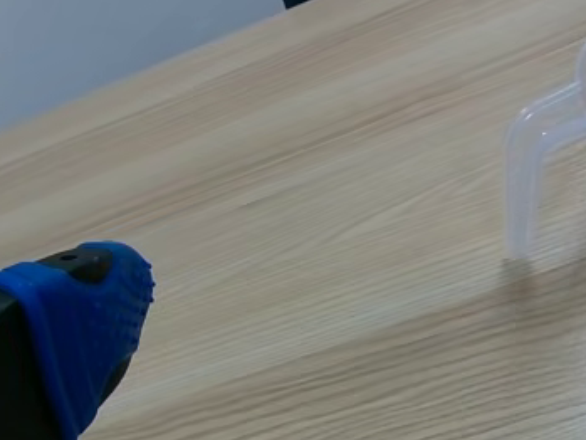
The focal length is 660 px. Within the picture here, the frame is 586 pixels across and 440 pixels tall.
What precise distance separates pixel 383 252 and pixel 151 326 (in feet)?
0.494

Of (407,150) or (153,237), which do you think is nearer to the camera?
(407,150)

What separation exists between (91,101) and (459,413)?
489 millimetres

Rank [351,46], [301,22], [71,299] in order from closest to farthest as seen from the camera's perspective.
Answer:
[71,299] → [351,46] → [301,22]

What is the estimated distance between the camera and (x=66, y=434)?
0.315ft

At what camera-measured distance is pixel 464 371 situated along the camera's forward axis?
1.000 ft

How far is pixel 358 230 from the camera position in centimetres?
39.6

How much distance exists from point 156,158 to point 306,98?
12.9 cm

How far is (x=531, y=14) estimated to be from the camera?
0.476 metres

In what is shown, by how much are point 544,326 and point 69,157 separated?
0.441 meters

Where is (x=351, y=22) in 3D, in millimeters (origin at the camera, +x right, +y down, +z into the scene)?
(51, -168, 566)

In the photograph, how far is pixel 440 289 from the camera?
13.47 inches

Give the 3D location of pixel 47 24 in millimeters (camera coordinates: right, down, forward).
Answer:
(-245, -197, 699)

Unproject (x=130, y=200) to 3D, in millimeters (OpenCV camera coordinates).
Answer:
(-122, -14, 514)

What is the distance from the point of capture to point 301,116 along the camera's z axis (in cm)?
50.1

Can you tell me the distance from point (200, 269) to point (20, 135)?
12.81 inches

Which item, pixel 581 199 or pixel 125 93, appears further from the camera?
pixel 125 93

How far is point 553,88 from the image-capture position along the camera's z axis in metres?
0.413

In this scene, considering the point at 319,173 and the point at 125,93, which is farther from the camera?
the point at 125,93

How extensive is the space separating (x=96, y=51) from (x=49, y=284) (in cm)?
67.6

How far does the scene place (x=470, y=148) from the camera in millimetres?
405

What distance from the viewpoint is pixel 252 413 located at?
339 millimetres

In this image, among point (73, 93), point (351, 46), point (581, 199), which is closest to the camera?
point (581, 199)
